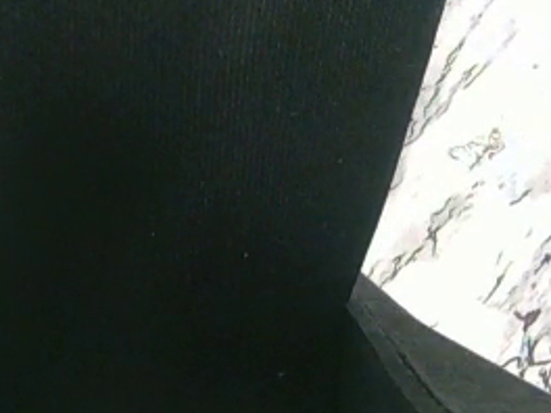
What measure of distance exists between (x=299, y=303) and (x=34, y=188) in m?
0.040

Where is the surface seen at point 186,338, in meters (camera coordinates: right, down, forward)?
(-0.013, 0.018, 0.115)

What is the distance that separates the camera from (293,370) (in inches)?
4.72

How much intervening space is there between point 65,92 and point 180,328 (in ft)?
0.121

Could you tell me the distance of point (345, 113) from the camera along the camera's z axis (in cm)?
10.5

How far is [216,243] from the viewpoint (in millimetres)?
109

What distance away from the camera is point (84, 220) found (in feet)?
0.347

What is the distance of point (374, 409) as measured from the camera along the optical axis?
4.16 inches

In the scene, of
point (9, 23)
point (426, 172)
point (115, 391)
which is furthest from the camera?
point (426, 172)

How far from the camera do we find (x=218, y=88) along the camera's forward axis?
10.1 cm

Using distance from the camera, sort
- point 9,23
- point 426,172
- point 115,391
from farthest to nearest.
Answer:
point 426,172
point 115,391
point 9,23

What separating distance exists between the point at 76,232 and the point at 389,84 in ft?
0.147

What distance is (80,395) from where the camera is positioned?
0.117 metres

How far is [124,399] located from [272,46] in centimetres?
5.5

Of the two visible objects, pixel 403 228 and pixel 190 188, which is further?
pixel 403 228

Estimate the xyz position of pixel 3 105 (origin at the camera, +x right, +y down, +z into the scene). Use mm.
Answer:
(-34, -13, 98)

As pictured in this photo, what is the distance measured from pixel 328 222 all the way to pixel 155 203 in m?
0.023

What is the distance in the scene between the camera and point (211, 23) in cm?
9.7

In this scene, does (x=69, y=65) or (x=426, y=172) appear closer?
(x=69, y=65)

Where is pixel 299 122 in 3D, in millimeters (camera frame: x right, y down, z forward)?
(3, -11, 104)

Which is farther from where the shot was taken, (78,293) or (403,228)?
(403,228)

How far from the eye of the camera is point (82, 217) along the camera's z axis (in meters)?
0.106

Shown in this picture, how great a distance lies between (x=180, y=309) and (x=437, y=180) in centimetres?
7.6
